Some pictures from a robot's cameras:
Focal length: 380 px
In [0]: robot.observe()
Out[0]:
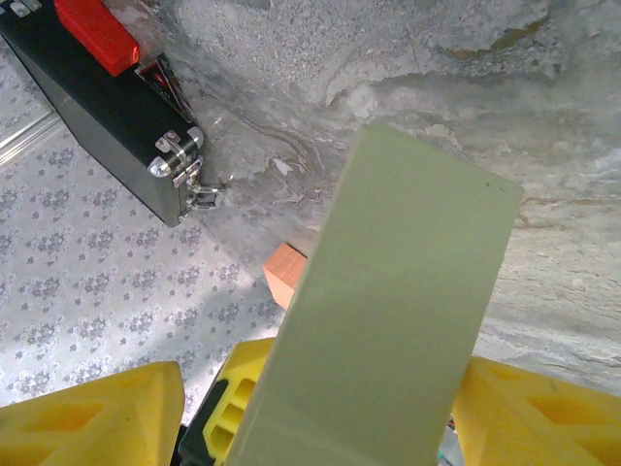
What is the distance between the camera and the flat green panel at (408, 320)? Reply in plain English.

Roughly 3.3 inches from the viewpoint.

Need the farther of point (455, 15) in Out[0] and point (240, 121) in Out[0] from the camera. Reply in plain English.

I'd go with point (240, 121) in Out[0].

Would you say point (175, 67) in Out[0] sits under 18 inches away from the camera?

Yes

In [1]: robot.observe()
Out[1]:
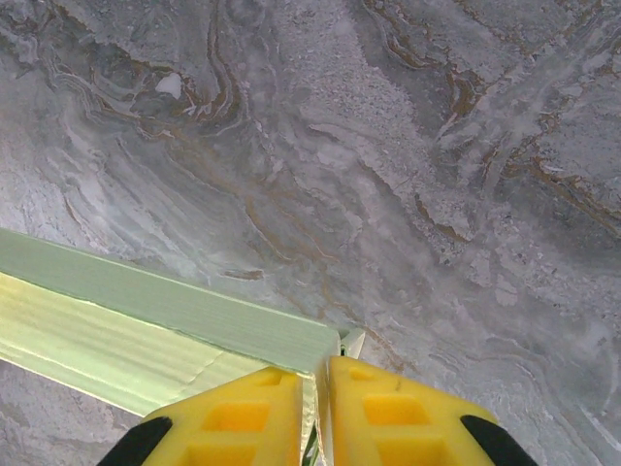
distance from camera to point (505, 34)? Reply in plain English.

Looks like 9.2 inches.

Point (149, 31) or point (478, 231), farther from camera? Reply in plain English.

Point (149, 31), by depth.

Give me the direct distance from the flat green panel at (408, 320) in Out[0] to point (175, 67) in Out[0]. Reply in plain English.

About 12.2 inches.

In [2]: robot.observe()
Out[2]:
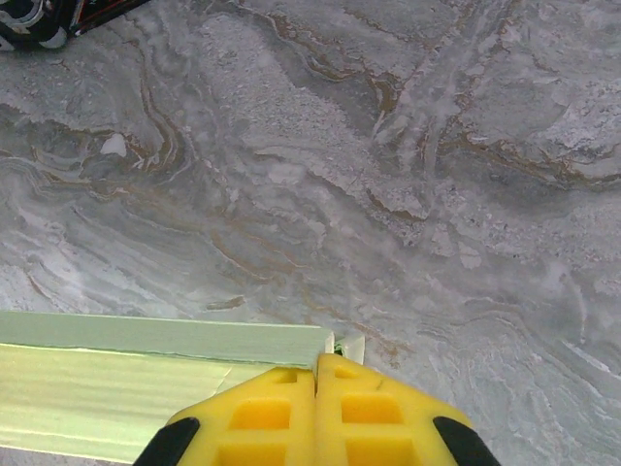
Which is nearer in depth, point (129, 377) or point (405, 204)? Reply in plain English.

Point (129, 377) is closest.

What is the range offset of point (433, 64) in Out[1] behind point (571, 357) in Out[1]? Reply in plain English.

My estimate is 1.8 inches.

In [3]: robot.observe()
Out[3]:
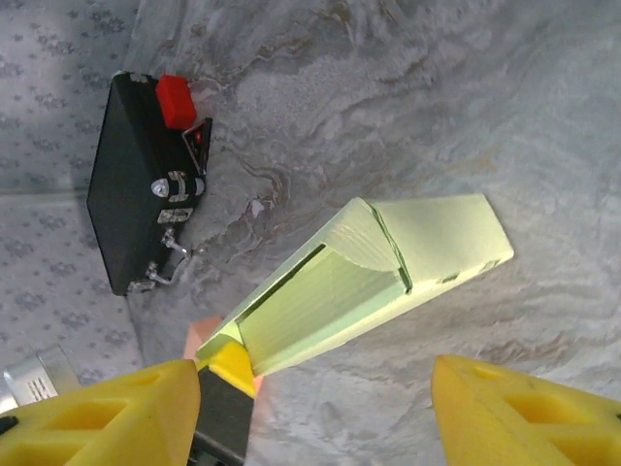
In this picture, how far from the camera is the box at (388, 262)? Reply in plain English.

The box at (388, 262) sits about 6.0 inches away.

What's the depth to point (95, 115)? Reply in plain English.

Its depth is about 28.6 inches.

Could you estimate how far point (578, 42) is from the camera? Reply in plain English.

7.2 inches.

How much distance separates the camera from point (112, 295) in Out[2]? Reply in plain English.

About 9.8 inches.

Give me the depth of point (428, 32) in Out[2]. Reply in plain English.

It's 10.3 inches away.

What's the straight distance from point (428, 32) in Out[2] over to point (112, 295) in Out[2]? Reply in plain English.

It comes to 11.0 inches.

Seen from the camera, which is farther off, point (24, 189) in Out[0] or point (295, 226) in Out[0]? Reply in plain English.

I'd go with point (24, 189) in Out[0].

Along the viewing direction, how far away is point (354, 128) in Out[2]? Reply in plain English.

Maybe 9.9 inches.

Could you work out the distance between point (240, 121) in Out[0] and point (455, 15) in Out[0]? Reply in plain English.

About 8.2 inches.

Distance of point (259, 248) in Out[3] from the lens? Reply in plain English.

Approximately 16.0 inches.

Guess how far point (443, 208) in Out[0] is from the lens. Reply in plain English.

Around 3.3 inches.

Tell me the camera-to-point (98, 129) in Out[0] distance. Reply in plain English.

Close to 14.7 inches.

